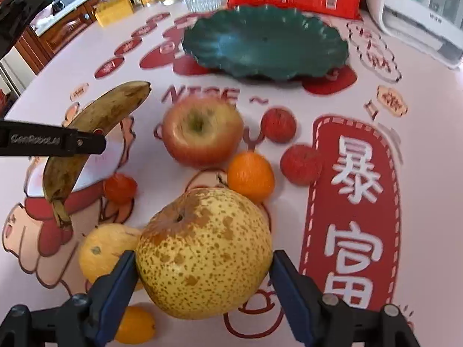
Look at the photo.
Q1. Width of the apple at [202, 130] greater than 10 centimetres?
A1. nope

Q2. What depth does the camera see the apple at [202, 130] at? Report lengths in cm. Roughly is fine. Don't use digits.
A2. sixteen centimetres

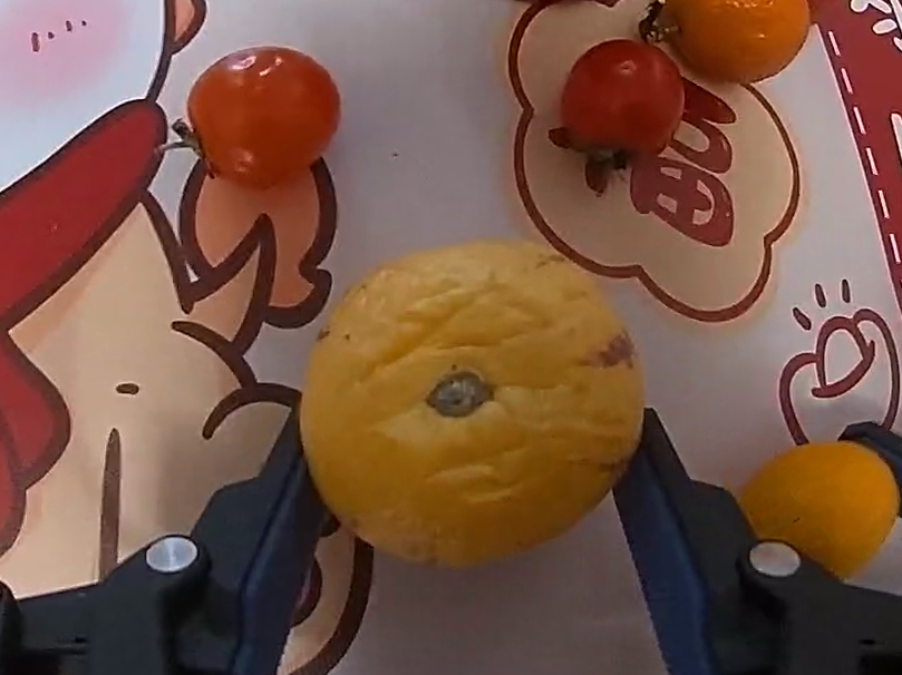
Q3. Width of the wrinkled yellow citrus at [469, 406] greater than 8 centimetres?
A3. nope

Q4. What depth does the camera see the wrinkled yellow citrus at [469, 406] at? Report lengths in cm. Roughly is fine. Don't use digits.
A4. eight centimetres

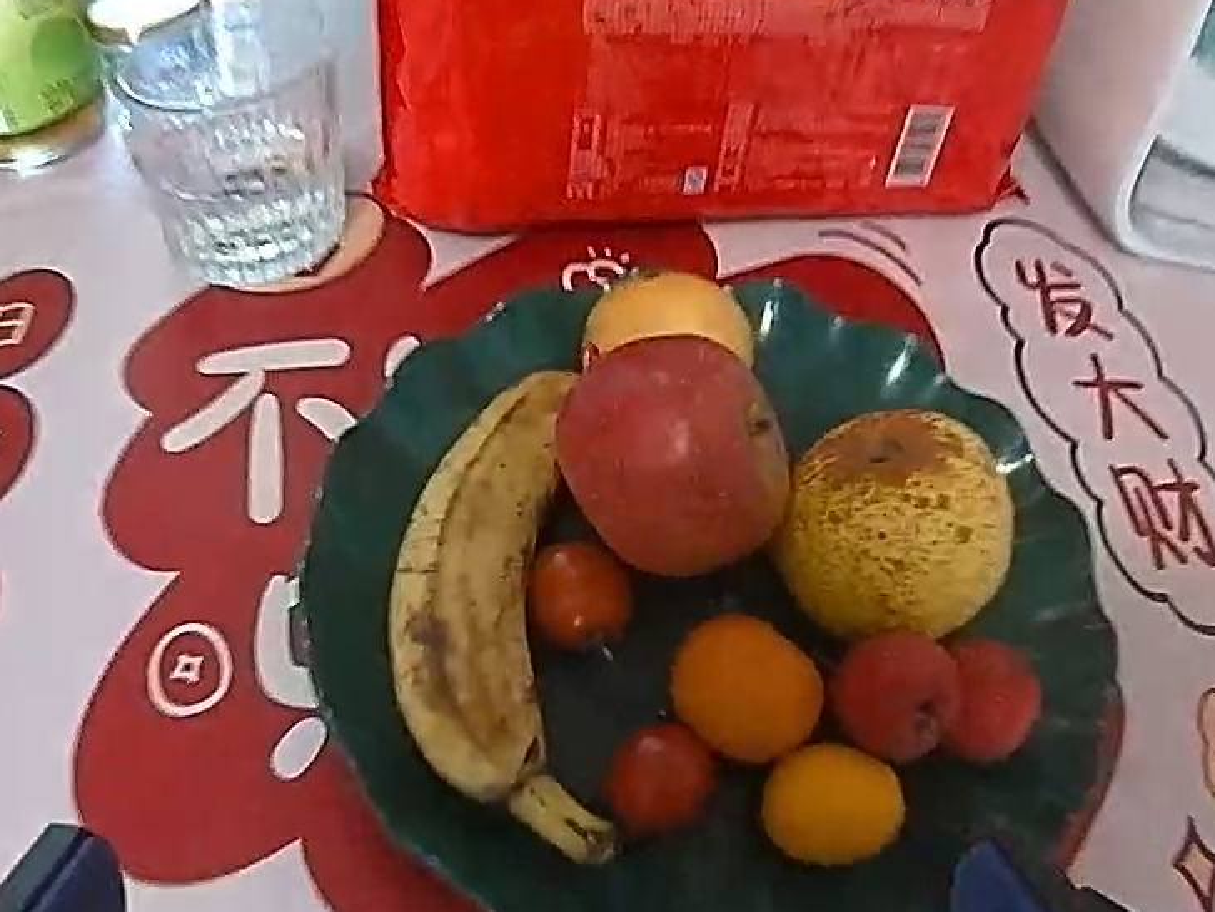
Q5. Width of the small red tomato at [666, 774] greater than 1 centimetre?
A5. yep

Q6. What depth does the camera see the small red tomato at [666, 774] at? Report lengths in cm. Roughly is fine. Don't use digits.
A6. twenty-four centimetres

